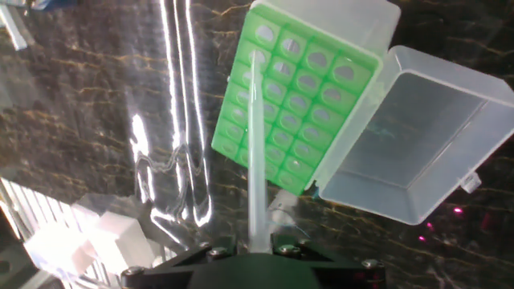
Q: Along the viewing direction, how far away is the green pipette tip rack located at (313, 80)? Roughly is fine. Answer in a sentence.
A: I'd say 223 mm.
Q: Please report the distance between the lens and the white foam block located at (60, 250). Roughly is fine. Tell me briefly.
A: Depth: 813 mm.
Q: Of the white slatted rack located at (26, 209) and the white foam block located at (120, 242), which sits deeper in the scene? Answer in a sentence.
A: I'd go with the white slatted rack.
